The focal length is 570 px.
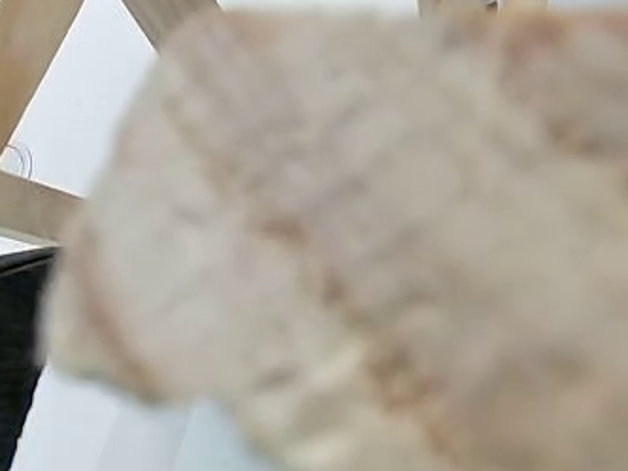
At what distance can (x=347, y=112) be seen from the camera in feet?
0.316

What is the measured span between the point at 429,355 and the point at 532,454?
0.013m

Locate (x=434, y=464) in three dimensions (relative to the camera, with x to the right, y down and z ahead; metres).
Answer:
(0.012, 0.024, 0.059)

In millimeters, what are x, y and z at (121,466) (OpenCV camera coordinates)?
(-87, 105, 263)

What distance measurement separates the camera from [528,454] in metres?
0.052

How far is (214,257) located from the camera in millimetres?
76

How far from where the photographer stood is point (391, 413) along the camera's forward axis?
6.0 cm

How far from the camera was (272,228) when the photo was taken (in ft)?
0.249

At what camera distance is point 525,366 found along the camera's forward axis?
0.183 ft

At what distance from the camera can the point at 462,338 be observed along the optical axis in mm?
59

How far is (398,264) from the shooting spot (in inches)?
2.68

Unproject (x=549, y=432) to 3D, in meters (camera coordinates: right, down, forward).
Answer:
(0.021, 0.018, 0.052)

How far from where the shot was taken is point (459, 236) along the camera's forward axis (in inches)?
2.74

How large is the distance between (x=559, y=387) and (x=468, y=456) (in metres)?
0.011
